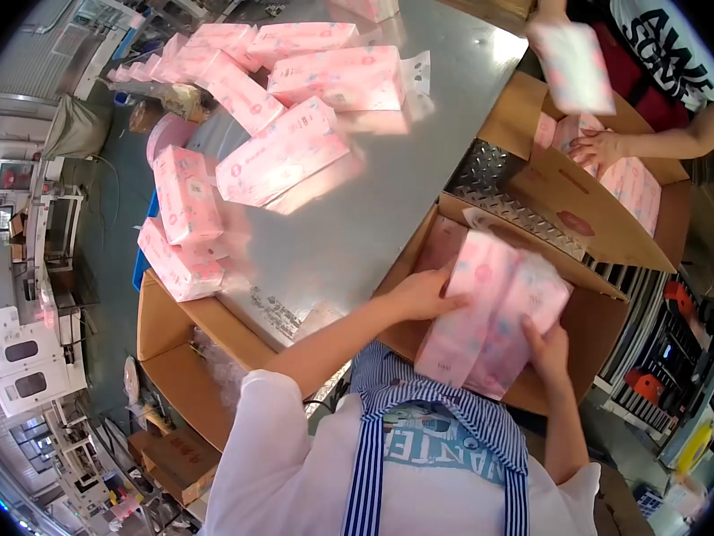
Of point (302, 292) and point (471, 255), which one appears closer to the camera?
point (471, 255)

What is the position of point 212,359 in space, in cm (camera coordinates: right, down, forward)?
(-54.1, 33.6, 88.5)

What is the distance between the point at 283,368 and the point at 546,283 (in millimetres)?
383

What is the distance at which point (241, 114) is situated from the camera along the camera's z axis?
1.514 feet

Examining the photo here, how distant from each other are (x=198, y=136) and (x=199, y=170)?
74.85 inches

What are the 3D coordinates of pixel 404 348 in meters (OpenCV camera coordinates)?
(0.086, 0.145, 0.477)

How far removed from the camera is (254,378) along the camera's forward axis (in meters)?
0.284

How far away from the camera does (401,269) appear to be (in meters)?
0.552

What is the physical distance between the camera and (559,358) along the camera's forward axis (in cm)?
30.5

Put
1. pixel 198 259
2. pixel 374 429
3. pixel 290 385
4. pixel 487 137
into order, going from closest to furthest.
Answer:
pixel 374 429 → pixel 290 385 → pixel 487 137 → pixel 198 259

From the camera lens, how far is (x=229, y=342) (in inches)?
21.21

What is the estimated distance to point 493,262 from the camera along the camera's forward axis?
0.368 meters

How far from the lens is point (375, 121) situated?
0.559m

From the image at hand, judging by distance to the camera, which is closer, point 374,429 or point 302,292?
point 374,429

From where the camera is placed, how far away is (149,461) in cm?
147.1

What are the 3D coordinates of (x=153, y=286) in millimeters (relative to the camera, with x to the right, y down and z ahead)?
(-589, 47, 636)

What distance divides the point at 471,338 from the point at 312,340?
0.784ft

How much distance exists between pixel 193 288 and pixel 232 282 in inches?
4.45

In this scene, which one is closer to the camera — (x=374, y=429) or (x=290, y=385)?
(x=374, y=429)

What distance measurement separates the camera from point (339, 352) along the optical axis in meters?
0.356

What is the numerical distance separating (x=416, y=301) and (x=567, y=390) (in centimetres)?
27.9

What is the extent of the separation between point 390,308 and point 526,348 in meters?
0.228

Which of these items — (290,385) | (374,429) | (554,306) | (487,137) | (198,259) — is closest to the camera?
(374,429)
